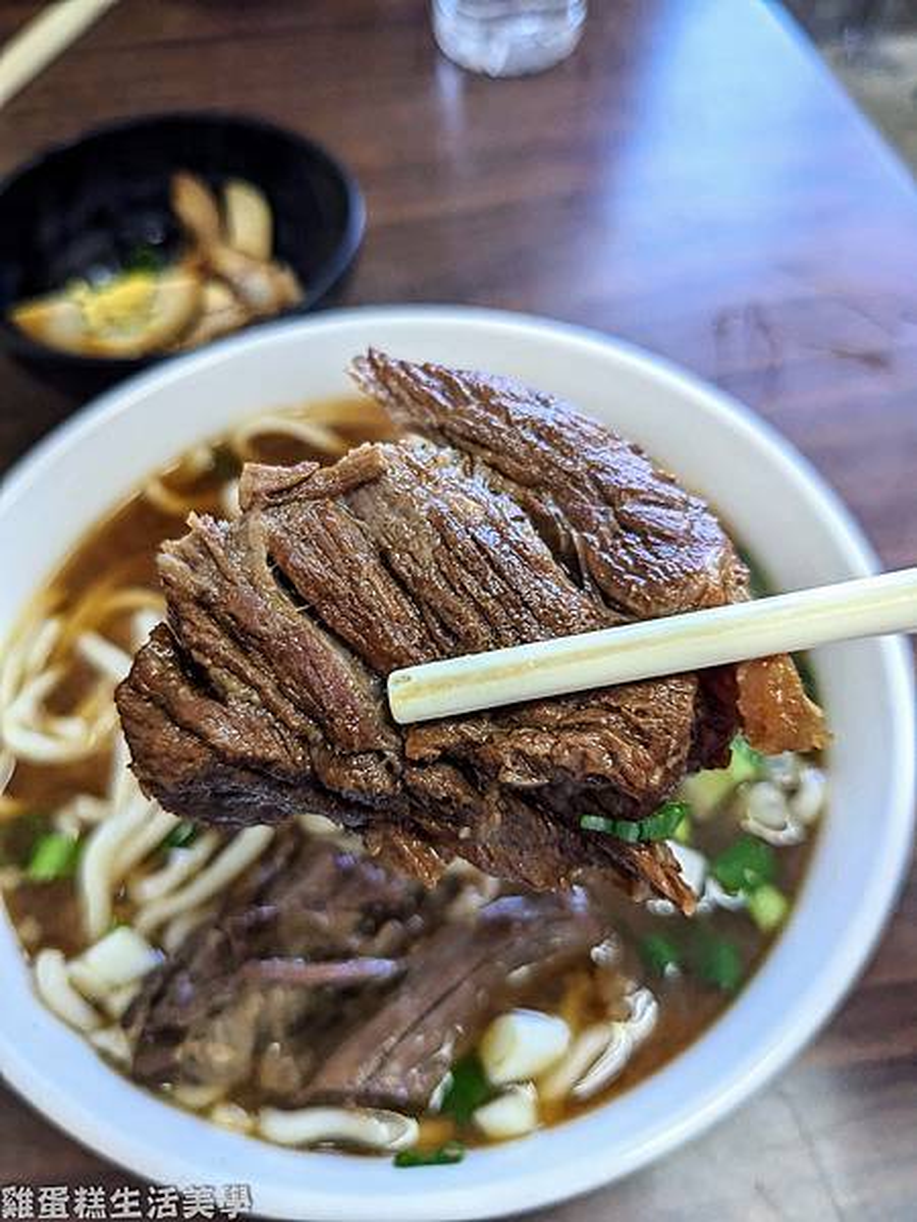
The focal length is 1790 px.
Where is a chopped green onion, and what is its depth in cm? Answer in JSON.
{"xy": [640, 825], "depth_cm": 20.8}
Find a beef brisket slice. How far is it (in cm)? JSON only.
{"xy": [600, 514], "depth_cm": 21.3}
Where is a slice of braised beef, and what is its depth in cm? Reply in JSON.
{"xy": [424, 597], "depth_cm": 20.8}
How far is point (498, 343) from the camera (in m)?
0.28
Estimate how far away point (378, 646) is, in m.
0.21
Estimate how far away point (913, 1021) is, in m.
0.23
